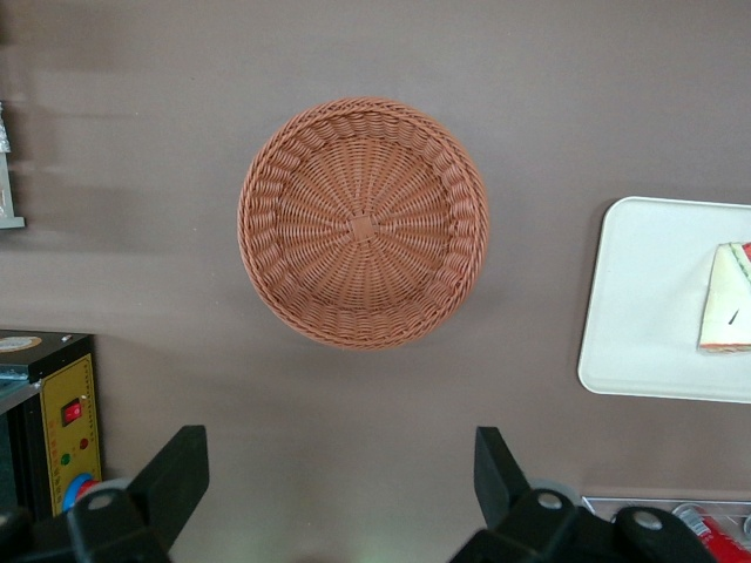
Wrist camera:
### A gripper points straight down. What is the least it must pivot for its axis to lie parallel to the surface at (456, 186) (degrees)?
32

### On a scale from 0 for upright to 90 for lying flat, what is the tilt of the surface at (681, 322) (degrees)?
90

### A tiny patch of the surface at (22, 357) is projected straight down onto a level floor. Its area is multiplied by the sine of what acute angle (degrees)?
1

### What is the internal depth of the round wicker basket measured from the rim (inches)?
1.8

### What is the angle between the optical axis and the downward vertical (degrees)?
10

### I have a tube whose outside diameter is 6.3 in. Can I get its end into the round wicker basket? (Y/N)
Y

